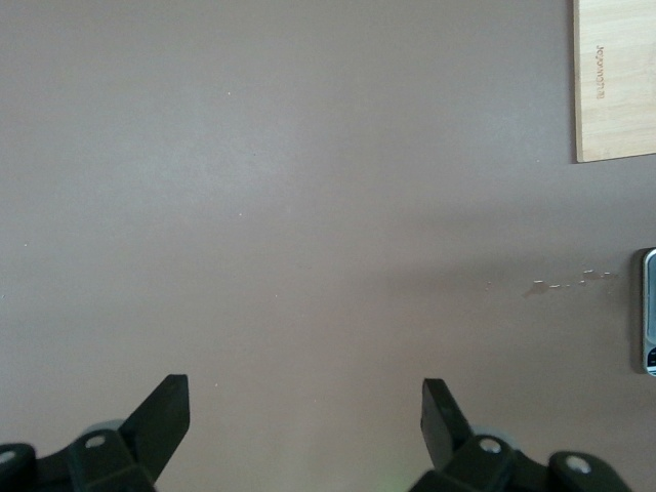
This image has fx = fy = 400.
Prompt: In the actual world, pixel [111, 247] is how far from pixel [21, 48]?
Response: 30.9 cm

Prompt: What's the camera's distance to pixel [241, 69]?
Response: 57.1 cm

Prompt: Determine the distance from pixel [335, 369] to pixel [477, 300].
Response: 25.1 cm

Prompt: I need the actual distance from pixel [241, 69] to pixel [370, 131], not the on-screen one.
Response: 20.7 cm

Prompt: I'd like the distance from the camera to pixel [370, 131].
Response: 58.2 cm

